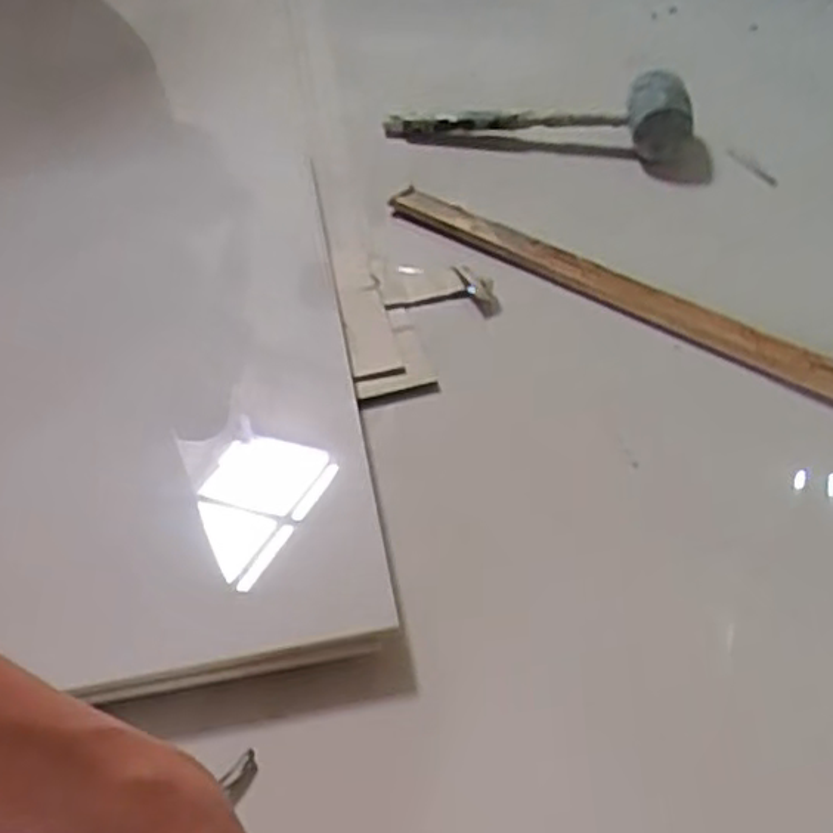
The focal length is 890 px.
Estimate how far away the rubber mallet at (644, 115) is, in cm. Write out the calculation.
Edges: (384, 121), (694, 119)
True size ≈ 30.9 cm
Size in the image = √((694 - 384)² + (121 - 119)²) = 310 px
Distance from the camera = focal length × true size / size in the image = 890 × 30.9 / 310 = 88.7 cm
